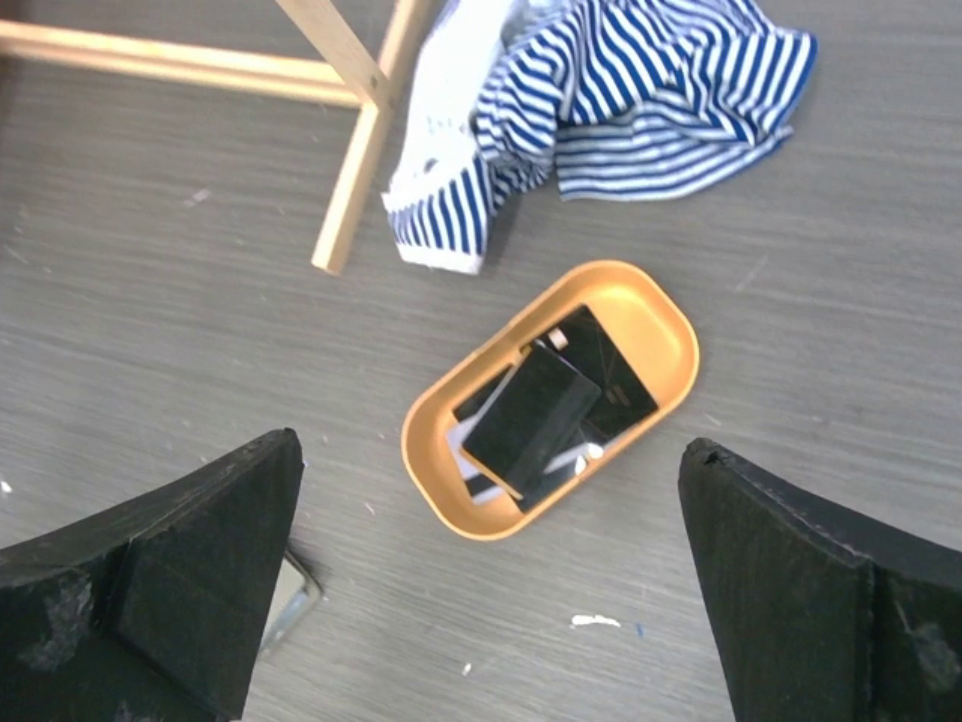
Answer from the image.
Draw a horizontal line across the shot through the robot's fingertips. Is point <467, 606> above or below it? below
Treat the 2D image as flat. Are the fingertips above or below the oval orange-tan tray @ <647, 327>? below
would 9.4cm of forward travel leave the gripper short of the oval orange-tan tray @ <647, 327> yes
